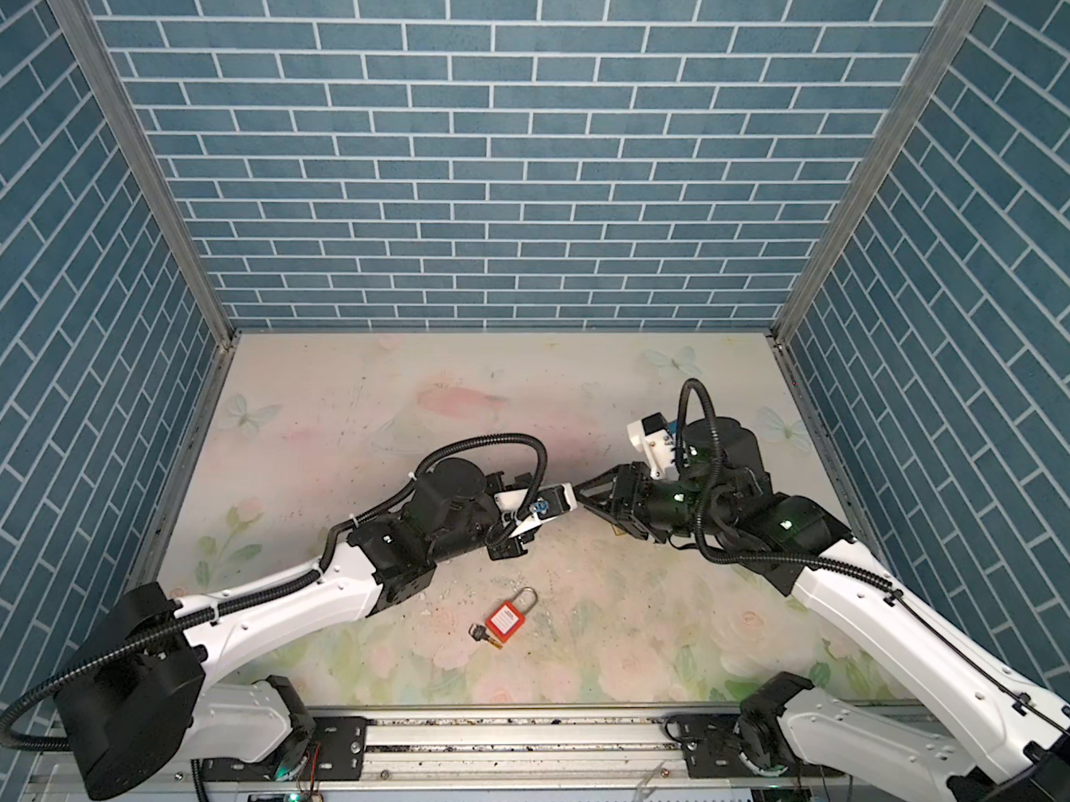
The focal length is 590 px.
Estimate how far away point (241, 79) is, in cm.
87.6
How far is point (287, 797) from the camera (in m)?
0.723
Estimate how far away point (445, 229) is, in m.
1.076
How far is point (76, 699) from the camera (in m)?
0.431
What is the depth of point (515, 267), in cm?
114.5
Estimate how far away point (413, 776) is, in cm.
74.4
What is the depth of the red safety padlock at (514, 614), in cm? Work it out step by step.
Physical span ≈ 9.4 cm
Edges: (491, 636), (536, 591)
Apparent span = √((536 − 491)² + (636 − 591)²) = 64 px
Depth = focal length × physical span ÷ apparent span = 590 × 9.4 ÷ 64 = 86.7 cm
